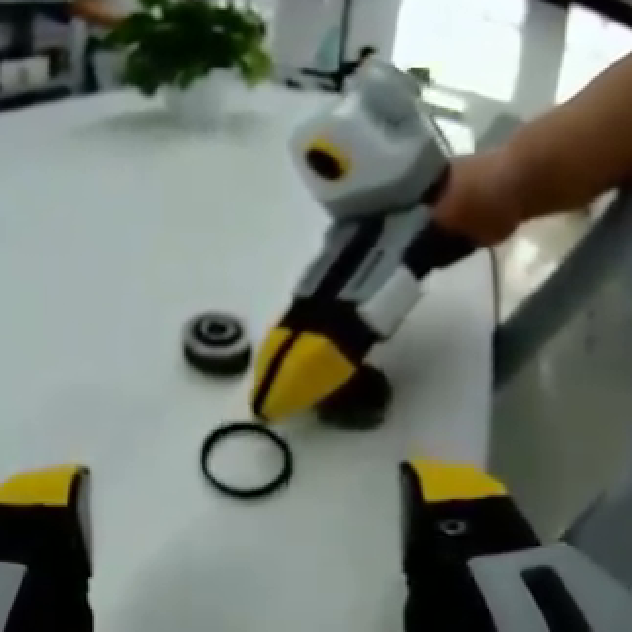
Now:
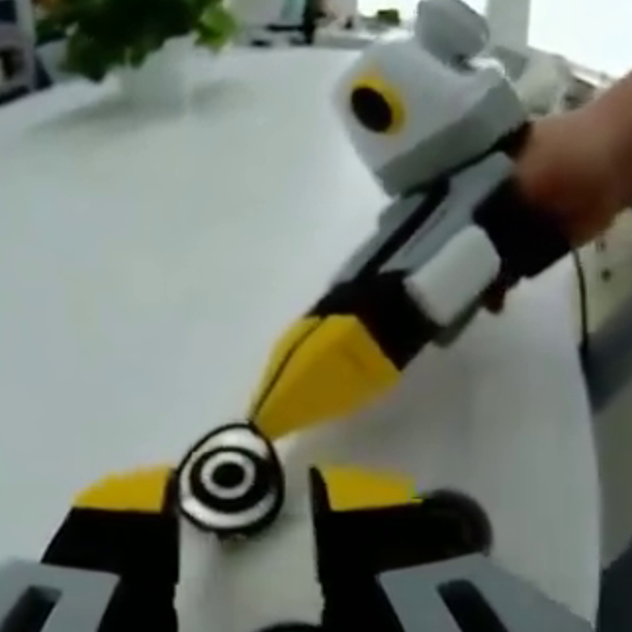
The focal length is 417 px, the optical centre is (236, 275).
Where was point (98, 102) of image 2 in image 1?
[144, 113]
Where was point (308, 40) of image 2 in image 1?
[337, 87]
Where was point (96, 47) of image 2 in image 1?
[150, 66]
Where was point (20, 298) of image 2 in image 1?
[82, 236]
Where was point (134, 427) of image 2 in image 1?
[161, 314]
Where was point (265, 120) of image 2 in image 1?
[283, 150]
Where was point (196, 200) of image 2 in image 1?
[220, 197]
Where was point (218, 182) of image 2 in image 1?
[238, 188]
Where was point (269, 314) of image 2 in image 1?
[262, 269]
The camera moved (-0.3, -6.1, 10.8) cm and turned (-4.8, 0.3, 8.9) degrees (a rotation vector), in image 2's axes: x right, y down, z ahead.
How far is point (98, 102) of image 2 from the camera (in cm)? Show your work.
In image 1: (144, 113)
Lens distortion: too large to triangulate
Depth by eye ≈ 80.2 cm
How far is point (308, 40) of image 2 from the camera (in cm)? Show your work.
In image 1: (337, 87)
Lens distortion: too large to triangulate
Depth by eye ≈ 175.7 cm
